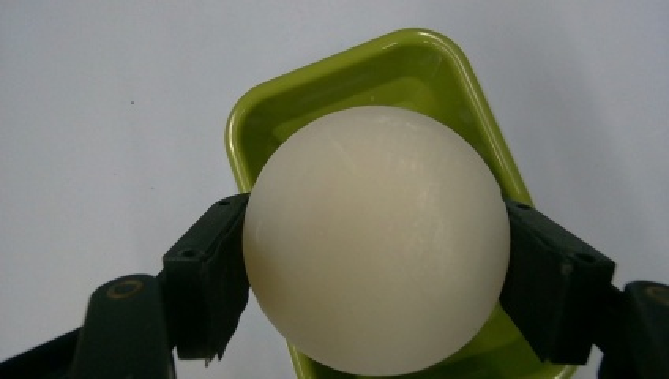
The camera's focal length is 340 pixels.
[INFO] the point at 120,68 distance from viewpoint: 17.4 cm.
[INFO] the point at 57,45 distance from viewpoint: 18.0 cm.
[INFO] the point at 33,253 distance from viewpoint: 16.6 cm.
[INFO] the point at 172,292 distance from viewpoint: 6.2 cm.
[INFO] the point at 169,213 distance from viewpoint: 16.1 cm.
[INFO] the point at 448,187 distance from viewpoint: 6.7 cm.
